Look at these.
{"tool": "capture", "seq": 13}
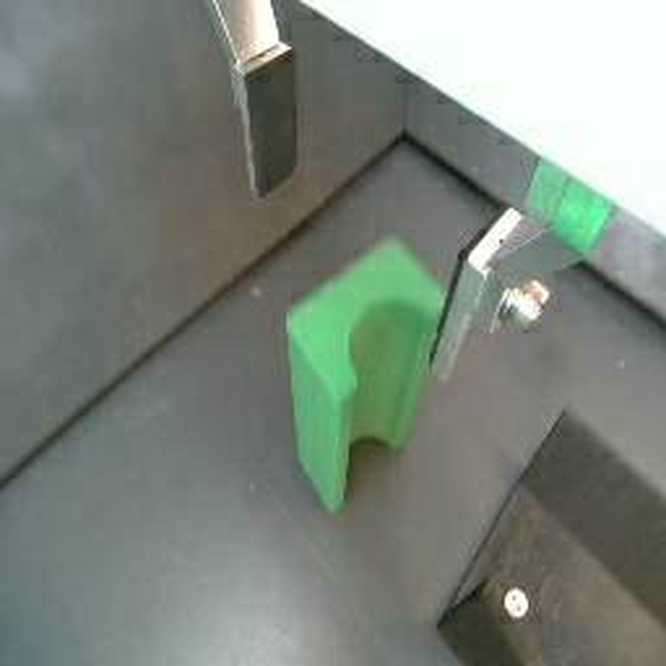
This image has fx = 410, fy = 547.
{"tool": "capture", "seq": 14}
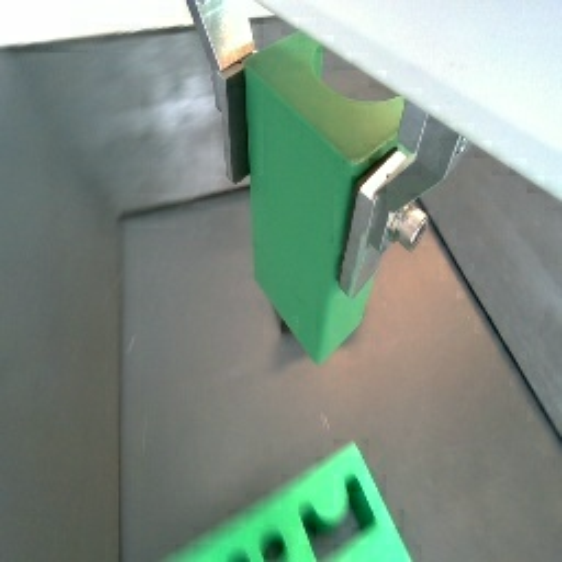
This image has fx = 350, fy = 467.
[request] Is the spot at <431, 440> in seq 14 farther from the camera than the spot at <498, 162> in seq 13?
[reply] yep
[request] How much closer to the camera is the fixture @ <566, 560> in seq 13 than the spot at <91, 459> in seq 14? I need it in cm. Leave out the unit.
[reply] 13.2
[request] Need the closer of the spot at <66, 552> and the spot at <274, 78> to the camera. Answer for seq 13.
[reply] spot at <274, 78>
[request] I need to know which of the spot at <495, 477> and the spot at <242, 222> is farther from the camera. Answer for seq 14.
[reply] spot at <242, 222>
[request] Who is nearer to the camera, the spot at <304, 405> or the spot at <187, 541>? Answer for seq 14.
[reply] spot at <187, 541>
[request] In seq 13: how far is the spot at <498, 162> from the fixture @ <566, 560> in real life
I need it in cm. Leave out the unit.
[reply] 22.9
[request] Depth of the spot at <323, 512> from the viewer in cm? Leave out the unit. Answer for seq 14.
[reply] 31.2
